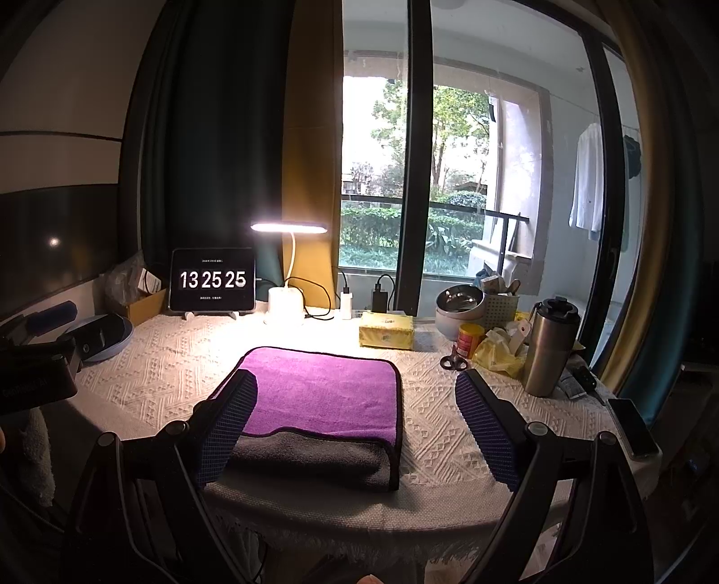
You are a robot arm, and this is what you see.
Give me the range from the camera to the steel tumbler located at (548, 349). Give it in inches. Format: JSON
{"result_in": 15.0}
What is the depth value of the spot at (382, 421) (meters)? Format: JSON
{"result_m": 0.374}
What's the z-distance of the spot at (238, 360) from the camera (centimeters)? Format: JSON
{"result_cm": 50.6}
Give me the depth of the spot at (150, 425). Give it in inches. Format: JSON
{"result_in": 11.4}
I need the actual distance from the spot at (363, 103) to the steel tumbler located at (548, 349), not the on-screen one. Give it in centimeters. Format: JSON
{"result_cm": 123.0}
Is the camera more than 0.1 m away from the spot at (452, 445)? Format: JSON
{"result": true}
